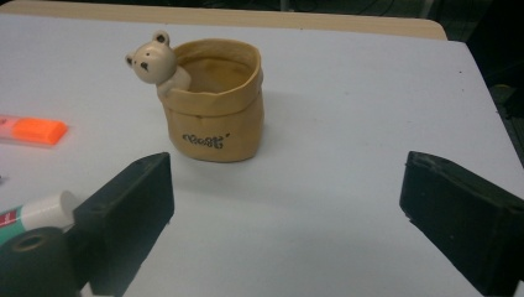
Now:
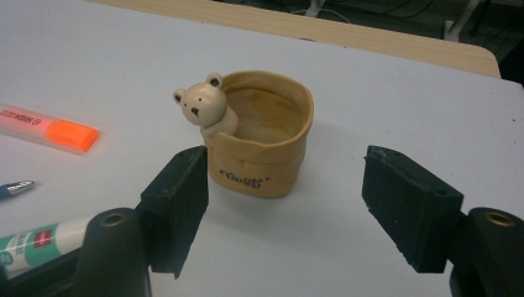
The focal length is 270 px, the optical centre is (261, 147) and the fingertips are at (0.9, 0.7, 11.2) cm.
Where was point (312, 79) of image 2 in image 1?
[271, 59]
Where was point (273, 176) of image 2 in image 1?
[232, 131]
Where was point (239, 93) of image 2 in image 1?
[195, 64]
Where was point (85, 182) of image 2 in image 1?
[54, 171]
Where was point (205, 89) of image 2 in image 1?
[153, 47]
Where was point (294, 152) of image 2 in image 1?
[248, 100]
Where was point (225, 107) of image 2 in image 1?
[175, 63]
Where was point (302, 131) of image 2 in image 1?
[251, 76]
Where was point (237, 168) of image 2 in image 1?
[197, 127]
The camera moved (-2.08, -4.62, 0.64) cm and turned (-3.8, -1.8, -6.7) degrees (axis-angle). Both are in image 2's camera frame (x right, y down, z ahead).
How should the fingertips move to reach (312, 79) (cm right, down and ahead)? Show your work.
Match in image 1: (271, 59)
Lens distortion: small
With the camera's turn undone = (271, 59) rotated by (3.8, 1.8, 6.7) degrees = (291, 41)
Disparity in y = 41 - 79 = -38 px
Pixels from centre = 41 - 147 = -106 px
Depth = (focal length * move down - pixels from centre * move ahead) / disparity = (270 * (-4.62) - (-106) * 0.64) / (-38) = (-1247.4 - (-67.84)) / (-38) = -1179.56 / (-38) = 31.0 cm
Right of the camera = (x - centre x) * depth / focal length = (312 - 261) * 31.0 / 270 = 5.9 cm
Down from the camera = (y - centre y) * depth / focal length = (79 - 147) * 31.0 / 270 = -7.8 cm
From the fingertips = (right, down, depth) - fingertips = (5.9, -7.8, 31.0) - (0.9, 0.7, 11.2) = (5.0, -8.5, 19.8) cm
Would closing now pinch that exact spot? no
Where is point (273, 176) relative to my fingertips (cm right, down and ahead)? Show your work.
Match in image 1: (232, 131)
Lens distortion: small
With the camera's turn undone = (232, 131) rotated by (3.8, 1.8, 6.7) degrees = (243, 110)
Disparity in y = 110 - 176 = -66 px
Pixels from centre = 110 - 147 = -37 px
Depth = (focal length * move down - pixels from centre * move ahead) / disparity = (270 * (-4.62) - (-37) * 0.64) / (-66) = (-1247.4 - (-23.68)) / (-66) = -1223.72 / (-66) = 18.5 cm
Right of the camera = (x - centre x) * depth / focal length = (273 - 261) * 18.5 / 270 = 0.8 cm
Down from the camera = (y - centre y) * depth / focal length = (176 - 147) * 18.5 / 270 = 2.0 cm
From the fingertips = (right, down, depth) - fingertips = (0.8, 2.0, 18.5) - (0.9, 0.7, 11.2) = (-0.1, 1.3, 7.3) cm
Would closing now pinch that exact spot? no
